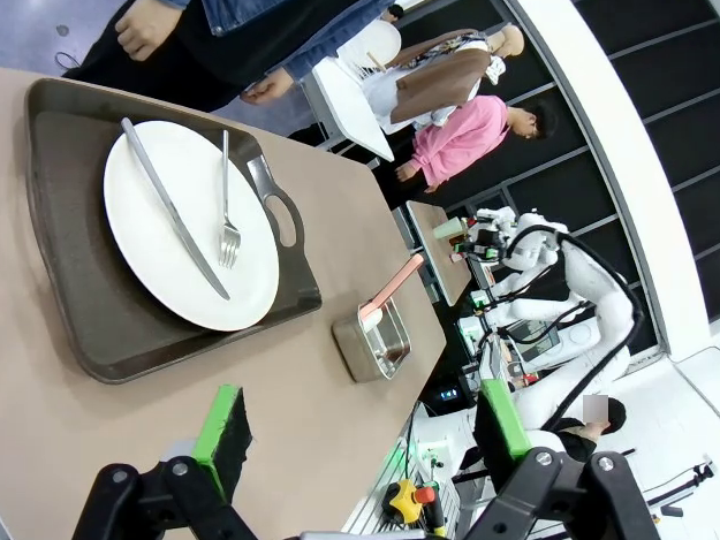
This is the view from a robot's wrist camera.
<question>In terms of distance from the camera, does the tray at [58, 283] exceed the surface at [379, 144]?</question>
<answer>No.</answer>
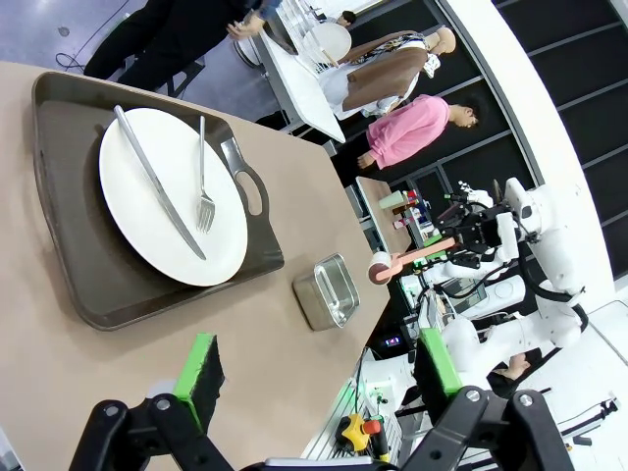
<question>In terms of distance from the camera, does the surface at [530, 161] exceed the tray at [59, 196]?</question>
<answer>Yes.</answer>
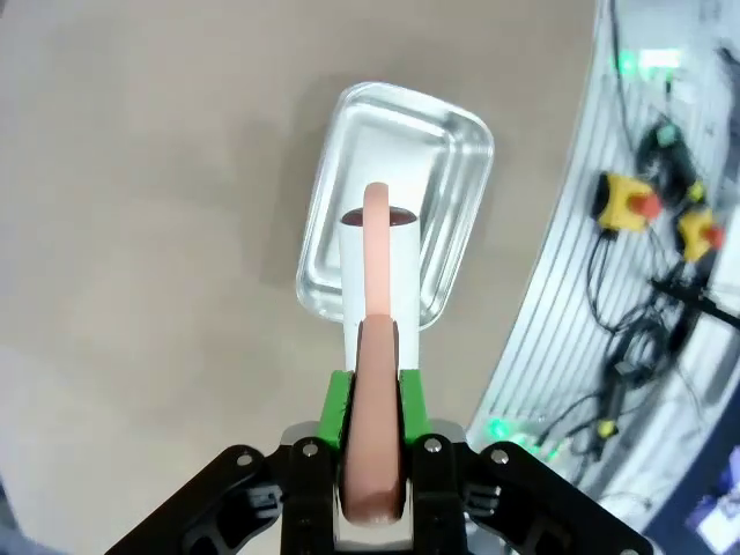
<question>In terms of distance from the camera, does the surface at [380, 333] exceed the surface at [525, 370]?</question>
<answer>No.</answer>
